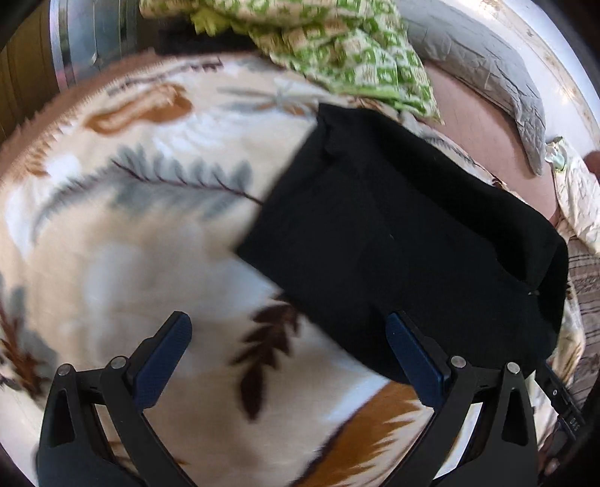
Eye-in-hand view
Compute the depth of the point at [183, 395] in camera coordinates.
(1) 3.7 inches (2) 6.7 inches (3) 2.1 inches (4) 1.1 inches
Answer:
(1) 3.7 inches
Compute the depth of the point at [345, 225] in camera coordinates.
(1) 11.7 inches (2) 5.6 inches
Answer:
(2) 5.6 inches
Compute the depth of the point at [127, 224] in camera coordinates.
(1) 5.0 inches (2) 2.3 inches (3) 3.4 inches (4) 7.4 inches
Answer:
(1) 5.0 inches
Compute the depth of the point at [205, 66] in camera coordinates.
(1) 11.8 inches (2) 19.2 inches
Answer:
(1) 11.8 inches
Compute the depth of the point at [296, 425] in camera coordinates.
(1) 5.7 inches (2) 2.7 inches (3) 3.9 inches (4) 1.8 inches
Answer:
(3) 3.9 inches
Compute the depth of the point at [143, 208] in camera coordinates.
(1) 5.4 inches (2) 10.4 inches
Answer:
(1) 5.4 inches
